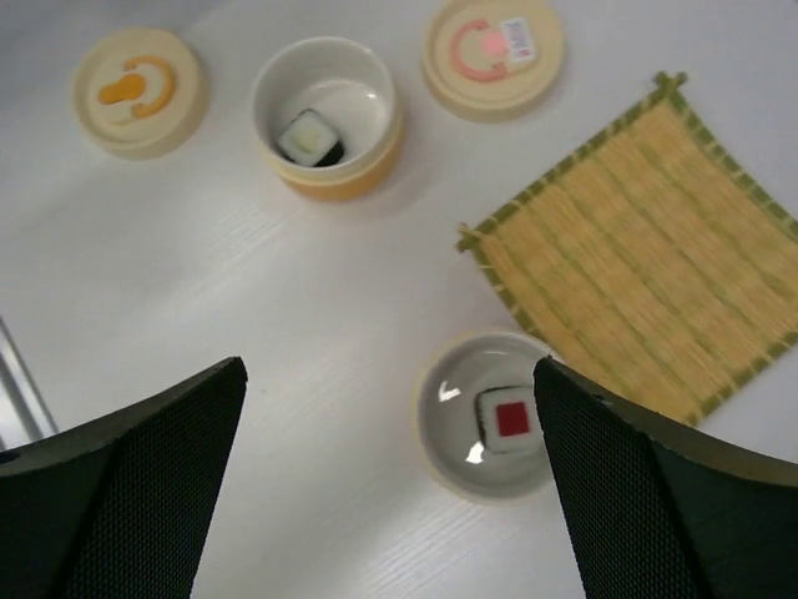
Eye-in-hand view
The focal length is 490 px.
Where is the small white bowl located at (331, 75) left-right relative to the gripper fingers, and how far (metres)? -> left 0.051
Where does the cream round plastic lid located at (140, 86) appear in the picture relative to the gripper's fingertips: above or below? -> above
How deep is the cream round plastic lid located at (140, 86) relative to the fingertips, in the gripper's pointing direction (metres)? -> 0.327
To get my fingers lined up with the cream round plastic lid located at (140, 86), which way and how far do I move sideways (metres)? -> left 0.216
